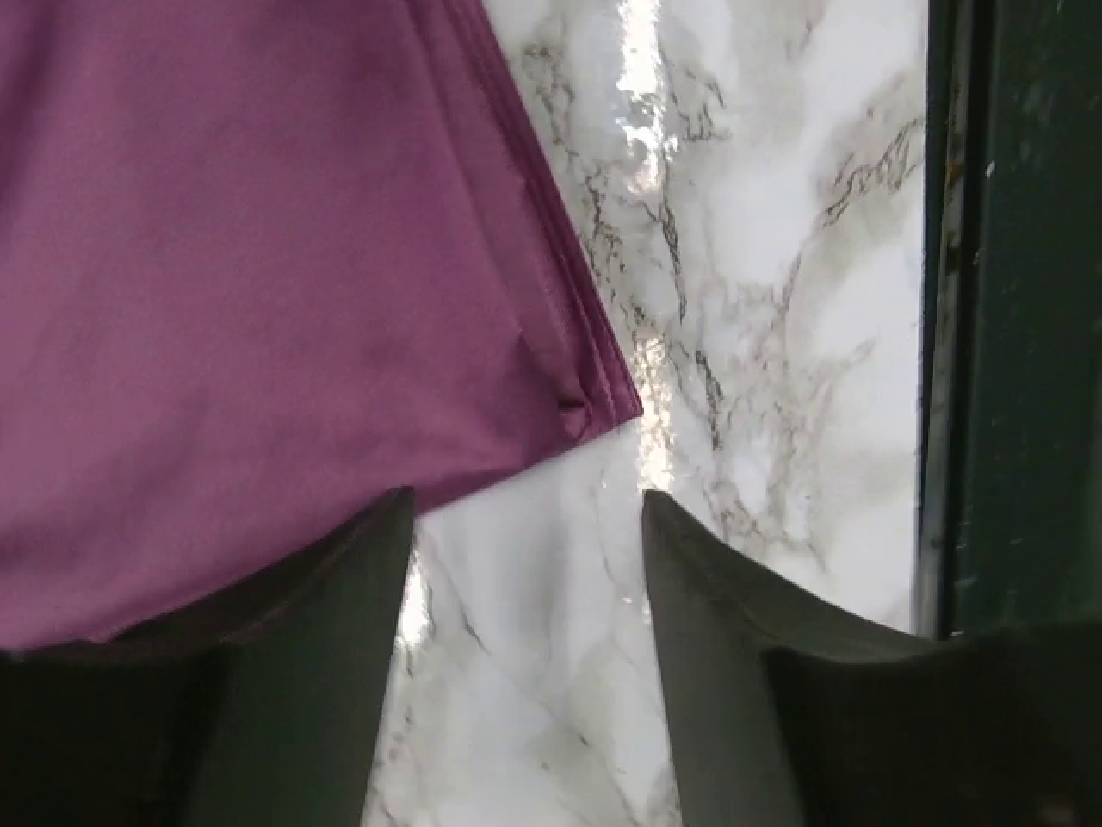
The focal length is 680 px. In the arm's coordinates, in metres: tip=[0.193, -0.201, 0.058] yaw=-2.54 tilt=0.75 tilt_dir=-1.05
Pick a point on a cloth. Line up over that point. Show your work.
Cloth: at (297, 283)
Where the gripper would land: (522, 467)
Gap right in the picture: about -0.061 m
Gap up in the picture: about 0.051 m
Picture right, in the arm's axes = (cos(yaw), sin(yaw)) = (cos(-2.54), sin(-2.54)) = (-0.824, -0.566)
Picture up, in the arm's axes = (-sin(yaw), cos(yaw)) = (0.566, -0.824)
Move = gap right * picture right + gap up * picture up = -0.061 * (-0.824, -0.566) + 0.051 * (0.566, -0.824) = (0.079, -0.007) m
New position = tip + move = (0.193, -0.201) + (0.079, -0.007) = (0.272, -0.208) m
Length of the move = sqrt(0.079^2 + (-0.007)^2) = 0.079 m
Already lined up (within 0.02 m)? 0.079 >= 0.02, so no
